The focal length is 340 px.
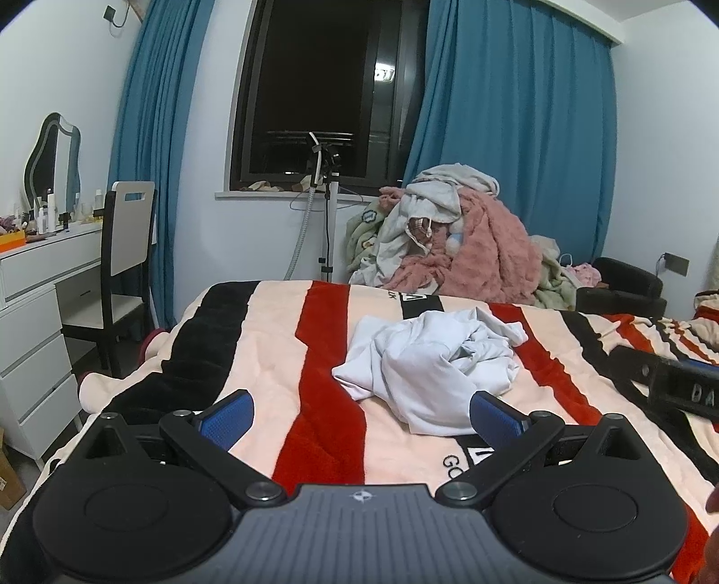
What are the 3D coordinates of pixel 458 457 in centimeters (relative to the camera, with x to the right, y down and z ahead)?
(9.6, 14.6, 30.7)

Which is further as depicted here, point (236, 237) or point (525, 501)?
point (236, 237)

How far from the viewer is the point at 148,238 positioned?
120.3 centimetres

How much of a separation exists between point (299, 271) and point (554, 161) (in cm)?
164.3

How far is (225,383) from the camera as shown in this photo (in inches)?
14.78

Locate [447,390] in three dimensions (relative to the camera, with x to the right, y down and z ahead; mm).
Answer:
(88, 81, 336)

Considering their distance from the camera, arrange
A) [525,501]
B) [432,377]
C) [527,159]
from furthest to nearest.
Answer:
[527,159]
[432,377]
[525,501]

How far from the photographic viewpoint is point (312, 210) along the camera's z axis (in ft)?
5.17

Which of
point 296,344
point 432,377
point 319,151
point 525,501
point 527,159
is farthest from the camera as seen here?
point 527,159

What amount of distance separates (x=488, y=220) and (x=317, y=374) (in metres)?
1.07

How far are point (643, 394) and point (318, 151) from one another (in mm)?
1474

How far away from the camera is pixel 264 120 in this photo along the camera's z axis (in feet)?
5.39

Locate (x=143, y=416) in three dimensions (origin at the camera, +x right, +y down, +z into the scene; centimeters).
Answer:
(-21.6, 10.2, 26.6)

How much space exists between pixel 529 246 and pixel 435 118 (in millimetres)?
849

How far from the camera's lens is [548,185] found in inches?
66.54

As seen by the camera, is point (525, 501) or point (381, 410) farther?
point (381, 410)

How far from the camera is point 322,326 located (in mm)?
564

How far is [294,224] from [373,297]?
1.19 metres

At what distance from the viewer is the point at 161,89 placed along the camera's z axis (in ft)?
4.25

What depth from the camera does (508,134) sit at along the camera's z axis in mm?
1586

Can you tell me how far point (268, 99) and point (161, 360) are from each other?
1803mm

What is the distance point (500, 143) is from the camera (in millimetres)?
1611

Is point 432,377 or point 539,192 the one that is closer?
point 432,377
